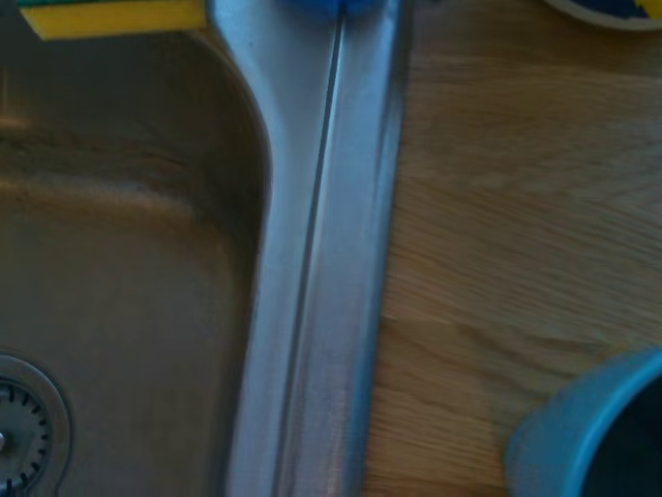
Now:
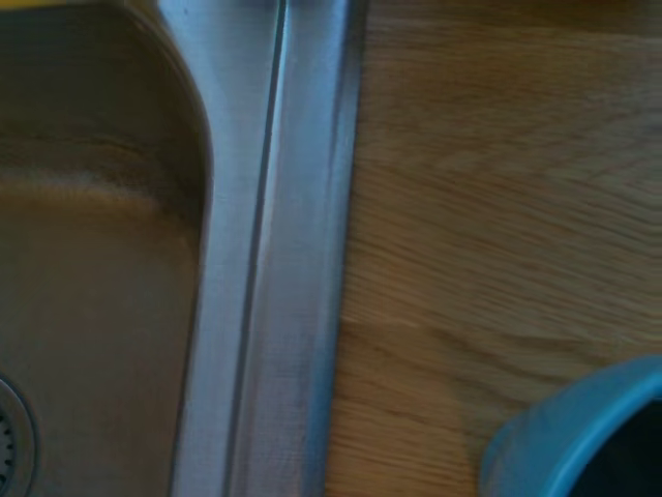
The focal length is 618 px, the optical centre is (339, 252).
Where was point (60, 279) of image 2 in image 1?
[102, 280]
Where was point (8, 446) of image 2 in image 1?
[43, 436]
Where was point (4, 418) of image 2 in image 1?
[41, 409]
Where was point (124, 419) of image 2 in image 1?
[156, 414]
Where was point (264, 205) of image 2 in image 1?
[316, 212]
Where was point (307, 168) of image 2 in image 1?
[355, 181]
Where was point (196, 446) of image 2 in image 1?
[252, 419]
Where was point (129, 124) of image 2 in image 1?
[180, 139]
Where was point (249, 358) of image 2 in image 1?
[301, 344]
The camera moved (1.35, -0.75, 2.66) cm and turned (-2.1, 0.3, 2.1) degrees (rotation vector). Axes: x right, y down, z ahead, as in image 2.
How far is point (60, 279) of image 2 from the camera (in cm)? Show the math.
In image 1: (102, 280)
Lens distortion: small
Without the rotation = (102, 280) rotated by (2.1, -0.3, -2.1) degrees = (99, 266)
Shift in x = 99 - 60 = 39 px
Pixels from centre = 99 - 339 = -240 px
Depth = (focal length * move right - pixels from centre * move ahead) / shift = (618 * 1.35 - (-240) * 2.66) / 39 = (834.3 - (-638.4)) / 39 = 1472.7 / 39 = 37.8 cm
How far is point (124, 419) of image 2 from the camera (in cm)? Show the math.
In image 1: (156, 414)
Lens distortion: small
Without the rotation = (156, 414) rotated by (2.1, -0.3, -2.1) degrees = (160, 397)
Shift in x = 160 - 124 = 36 px
Pixels from centre = 160 - 339 = -179 px
Depth = (focal length * move right - pixels from centre * move ahead) / shift = (618 * 1.35 - (-179) * 2.66) / 36 = (834.3 - (-476.14)) / 36 = 1310.44 / 36 = 36.4 cm
